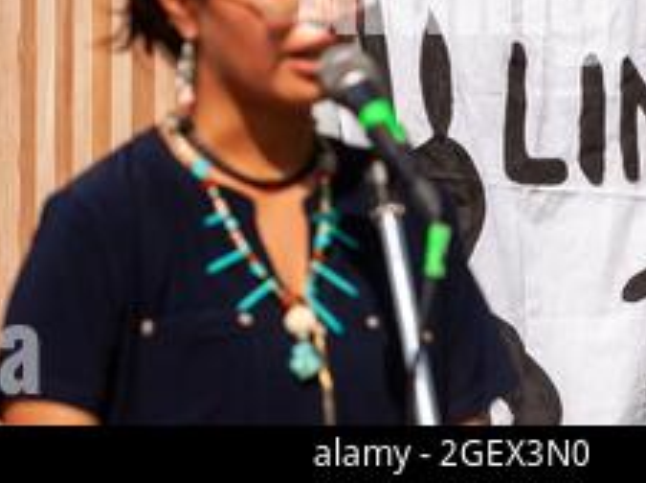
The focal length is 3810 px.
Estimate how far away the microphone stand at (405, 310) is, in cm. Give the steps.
Edges: (379, 160), (427, 426)
Physical size parallel to the image plane ≈ 33.3 cm
Size in the image = sqrt((427 - 379)^2 + (426 - 160)^2) = 270 px
Depth = focal length * physical size / size in the image = 3810 * 33.3 / 270 = 469.9 cm
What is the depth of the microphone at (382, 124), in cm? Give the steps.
Edges: (322, 59), (443, 217)
Physical size parallel to the image plane ≈ 24.1 cm
Size in the image = sqrt((443 - 322)^2 + (217 - 59)^2) = 199 px
Depth = focal length * physical size / size in the image = 3810 * 24.1 / 199 = 461.4 cm
